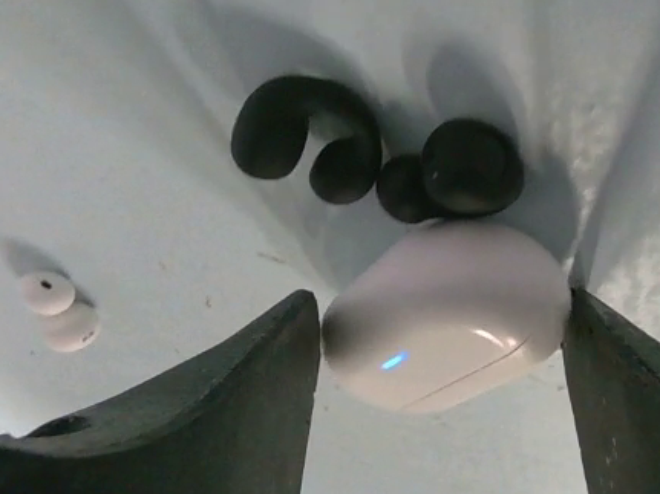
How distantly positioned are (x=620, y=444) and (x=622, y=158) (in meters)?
0.047

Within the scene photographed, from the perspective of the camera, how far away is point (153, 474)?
0.068m

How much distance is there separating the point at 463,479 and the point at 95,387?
15.0cm

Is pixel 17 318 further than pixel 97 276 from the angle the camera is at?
Yes

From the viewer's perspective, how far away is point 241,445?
9.3cm

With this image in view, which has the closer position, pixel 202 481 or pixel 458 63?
pixel 202 481

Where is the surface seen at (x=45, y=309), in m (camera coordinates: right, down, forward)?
(-0.083, 0.018, 0.213)

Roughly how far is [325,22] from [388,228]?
0.166 feet

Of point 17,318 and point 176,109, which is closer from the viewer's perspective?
point 176,109

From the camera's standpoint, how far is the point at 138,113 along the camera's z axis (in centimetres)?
14.0

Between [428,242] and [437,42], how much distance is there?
0.039 m

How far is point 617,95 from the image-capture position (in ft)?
0.321

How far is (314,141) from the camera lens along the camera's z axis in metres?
0.126

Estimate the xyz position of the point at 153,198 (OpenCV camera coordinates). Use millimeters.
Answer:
(-40, -12, 162)

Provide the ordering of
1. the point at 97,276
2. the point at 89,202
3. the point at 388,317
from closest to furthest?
the point at 388,317 < the point at 89,202 < the point at 97,276

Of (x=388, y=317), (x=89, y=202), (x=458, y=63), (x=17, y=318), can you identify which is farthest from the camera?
(x=17, y=318)

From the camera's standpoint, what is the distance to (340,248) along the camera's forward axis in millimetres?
155

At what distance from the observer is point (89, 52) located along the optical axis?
0.428 ft

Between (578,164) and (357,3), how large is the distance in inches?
1.84

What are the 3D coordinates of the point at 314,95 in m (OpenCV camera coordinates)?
(-0.002, -0.025, 0.111)

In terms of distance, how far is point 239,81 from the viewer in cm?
12.3

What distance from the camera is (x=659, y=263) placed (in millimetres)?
124
